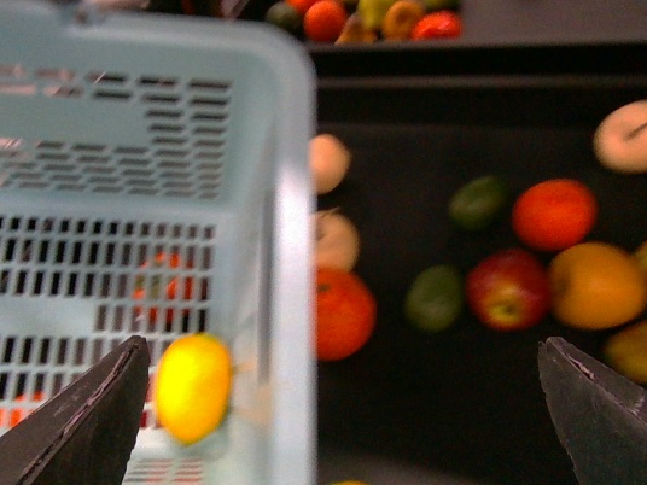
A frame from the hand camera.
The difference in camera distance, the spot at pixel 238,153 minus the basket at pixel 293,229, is 101 mm.
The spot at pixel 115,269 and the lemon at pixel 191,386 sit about 122 mm from each other.
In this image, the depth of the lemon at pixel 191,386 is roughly 316 mm.
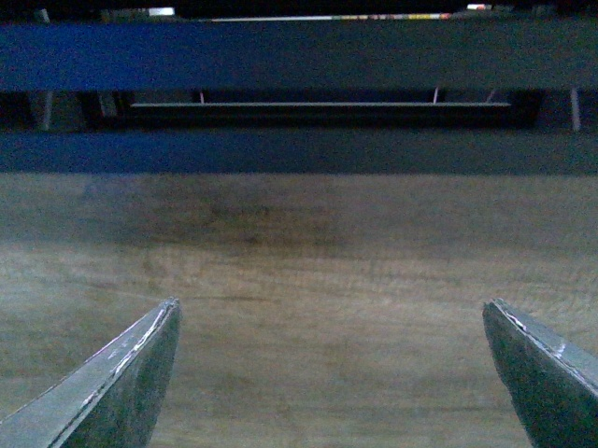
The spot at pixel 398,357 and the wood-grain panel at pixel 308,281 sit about 104 mm from each other.
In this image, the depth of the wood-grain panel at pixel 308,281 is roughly 266 mm.
